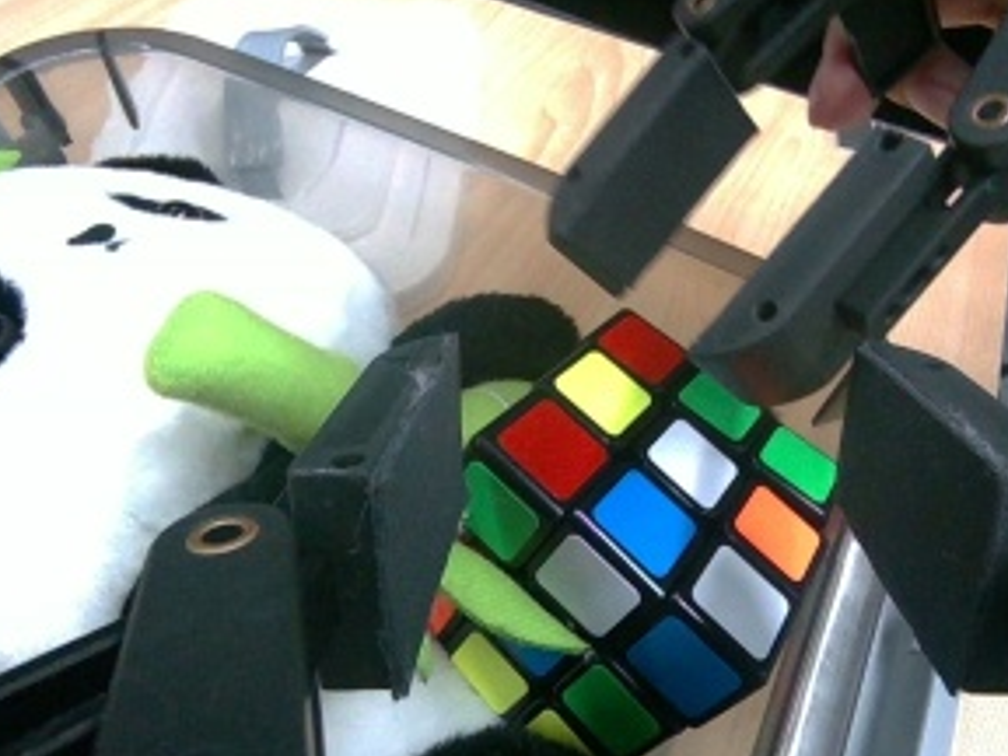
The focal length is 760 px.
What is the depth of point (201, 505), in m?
0.147
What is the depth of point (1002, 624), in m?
0.075
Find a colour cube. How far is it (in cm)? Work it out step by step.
Position in the image: (631, 530)
Endpoints: (474, 444), (771, 666)
Apparent span = √((771 - 474)² + (666 - 444)²) = 371 px
Physical span ≈ 6.4 cm
Distance = focal length × physical span / apparent span = 760 × 6.4 / 371 = 13.1 cm
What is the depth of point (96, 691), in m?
0.064
